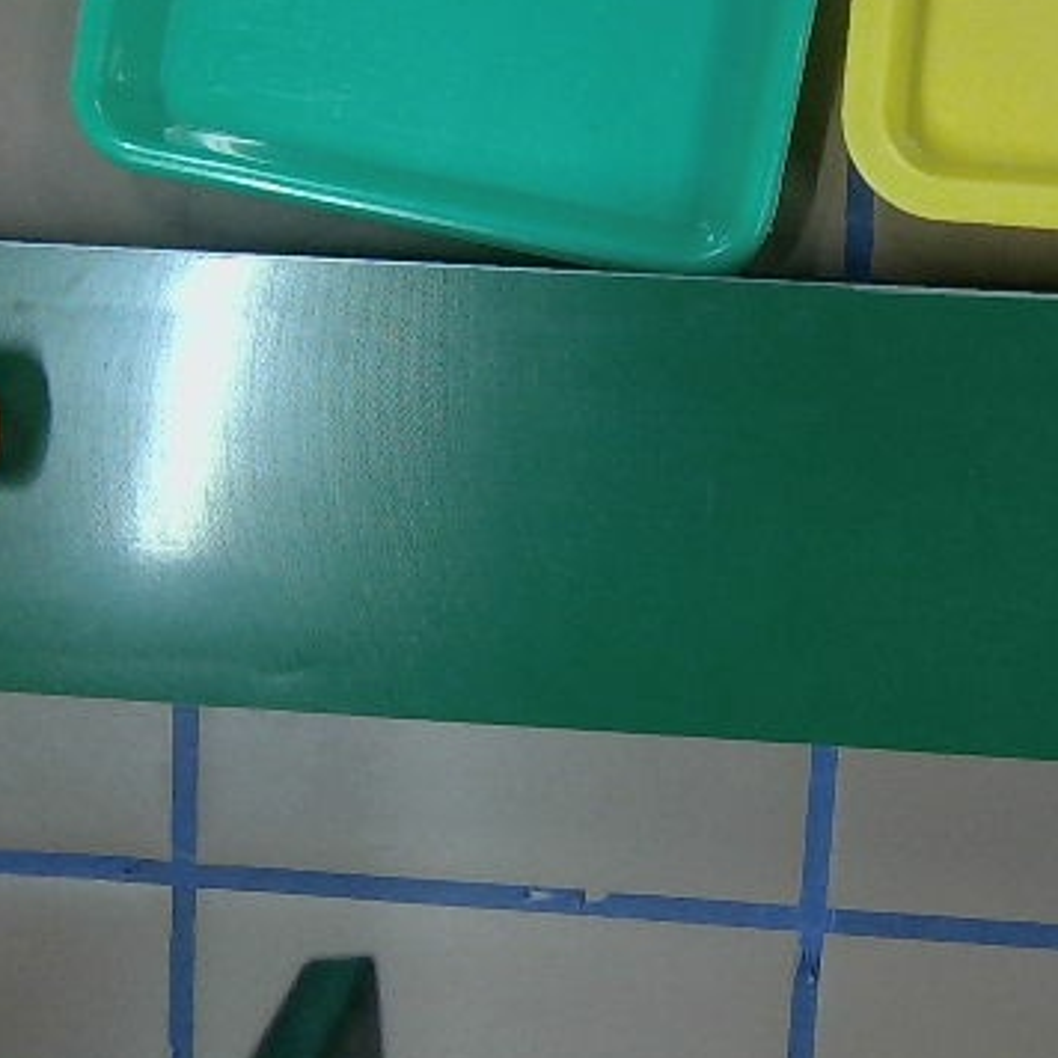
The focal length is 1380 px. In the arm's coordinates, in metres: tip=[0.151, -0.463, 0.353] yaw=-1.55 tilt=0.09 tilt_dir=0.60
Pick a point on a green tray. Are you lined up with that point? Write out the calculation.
Green tray: at (476, 4)
Where the gripper would land: (777, 632)
Error right in the image ≈ -0.103 m
Error up in the image ≈ 0.221 m
Image right, in the arm's axes = (cos(yaw), sin(yaw)) = (cos(-1.55), sin(-1.55)) = (0.021, -1.000)
Image up, in the arm's axes = (-sin(yaw), cos(yaw)) = (1.000, 0.021)
Move = error right × image right + error up × image up = -0.103 × (0.021, -1.000) + 0.221 × (1.000, 0.021) = (0.219, 0.108) m
New position = tip + move = (0.151, -0.463) + (0.219, 0.108) = (0.370, -0.355) m
Distance to move = √(0.219² + 0.108²) = 0.244 m
Lined up (within 0.02 m)? 0.244 ≥ 0.02, so no
